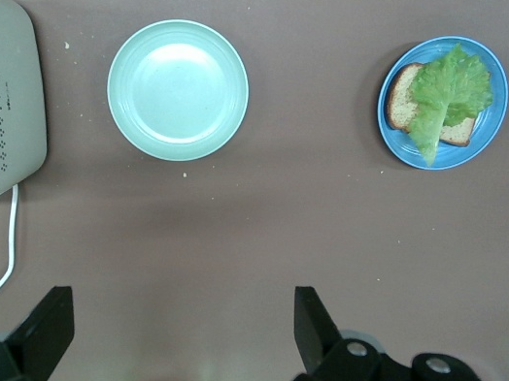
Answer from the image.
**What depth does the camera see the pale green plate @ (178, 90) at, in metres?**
0.547

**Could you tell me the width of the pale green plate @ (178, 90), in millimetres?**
200

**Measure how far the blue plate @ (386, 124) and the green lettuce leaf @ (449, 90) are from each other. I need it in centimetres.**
9.4

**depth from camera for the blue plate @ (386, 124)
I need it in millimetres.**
571

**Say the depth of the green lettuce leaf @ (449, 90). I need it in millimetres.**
527

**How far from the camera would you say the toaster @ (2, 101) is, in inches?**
16.1

